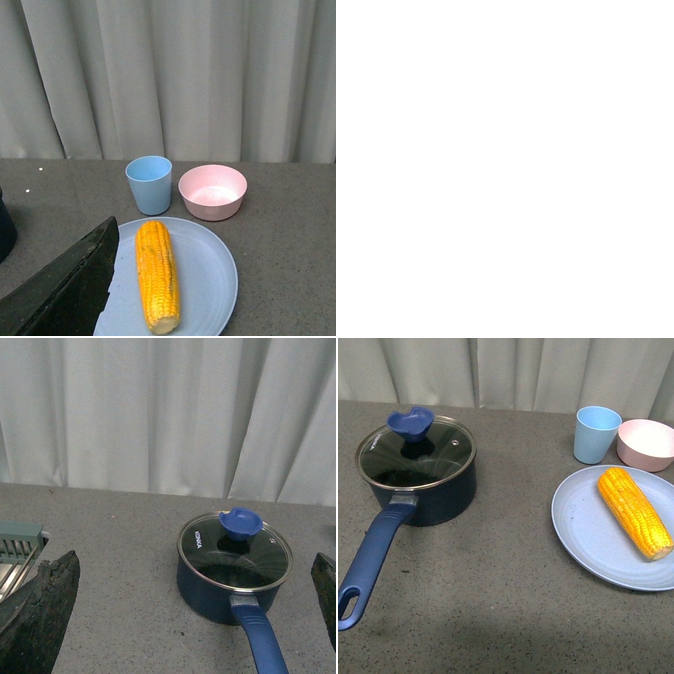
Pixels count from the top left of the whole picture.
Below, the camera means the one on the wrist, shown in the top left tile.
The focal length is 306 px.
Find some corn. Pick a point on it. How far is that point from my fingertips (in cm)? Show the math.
Where the fingertips would meet: at (236, 224), depth ~ 10.0 cm
Corn: at (155, 274), depth ~ 36.9 cm
Forward = object depth - fingertip depth = 36.9 - 10.0 = 26.9 cm
Right of the fingertips ~ -7.7 cm
Down from the fingertips ~ 12.2 cm
Straight-line distance = sqrt(forward**2 + right**2 + down**2) = sqrt(26.9**2 + (-7.7)**2 + 12.2**2) = 30.5 cm
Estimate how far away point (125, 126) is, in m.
0.640
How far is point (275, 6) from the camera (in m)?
0.529
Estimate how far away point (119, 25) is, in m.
0.529
